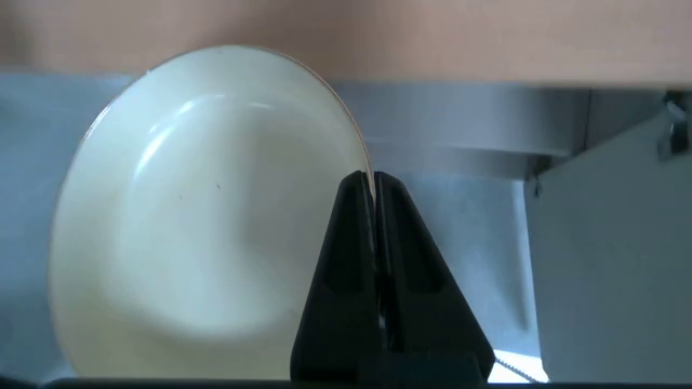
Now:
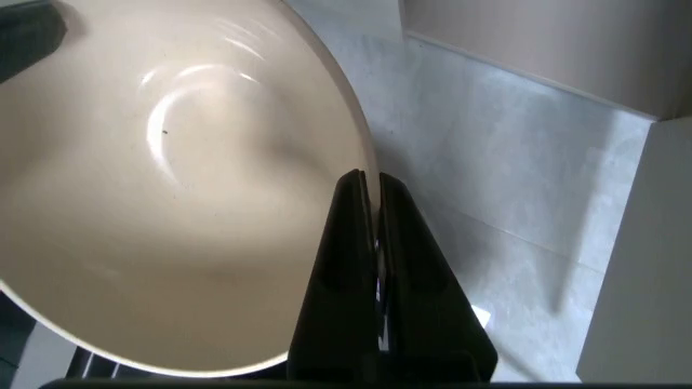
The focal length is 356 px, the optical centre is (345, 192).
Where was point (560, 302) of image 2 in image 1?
[526, 319]
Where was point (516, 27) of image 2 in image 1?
[421, 149]
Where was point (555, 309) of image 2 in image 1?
[525, 325]
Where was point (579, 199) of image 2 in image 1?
[511, 240]
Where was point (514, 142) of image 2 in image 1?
[454, 212]
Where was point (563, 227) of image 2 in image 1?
[508, 263]
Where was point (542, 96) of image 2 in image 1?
[462, 178]
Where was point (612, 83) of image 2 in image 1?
[489, 168]
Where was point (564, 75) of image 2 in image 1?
[459, 169]
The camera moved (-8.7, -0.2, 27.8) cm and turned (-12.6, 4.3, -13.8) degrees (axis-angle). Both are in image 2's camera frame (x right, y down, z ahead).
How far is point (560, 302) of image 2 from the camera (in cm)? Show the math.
Same point in image 1: (526, 319)
Lens distortion: small
Without the rotation = (526, 319) rotated by (12.6, -4.3, 13.8) degrees = (461, 266)
Parallax in x = 461 − 560 = -99 px
Pixels from centre = 461 − 345 = 116 px
Depth = (focal length × move right − pixels from centre × move ahead) / parallax = (356 × (-8.7) − 116 × 27.8) / (-99) = (-3097.2 − 3224.8) / (-99) = -6322 / (-99) = 63.9 cm
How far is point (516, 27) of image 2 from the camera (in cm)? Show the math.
Same point in image 1: (421, 149)
Lens distortion: small
Without the rotation = (421, 149) rotated by (12.6, -4.3, 13.8) degrees = (414, 85)
Parallax in x = 414 − 516 = -102 px
Pixels from centre = 414 − 345 = 69 px
Depth = (focal length × move right − pixels from centre × move ahead) / parallax = (356 × (-8.7) − 69 × 27.8) / (-102) = (-3097.2 − 1918.2) / (-102) = -5015.4 / (-102) = 49.2 cm
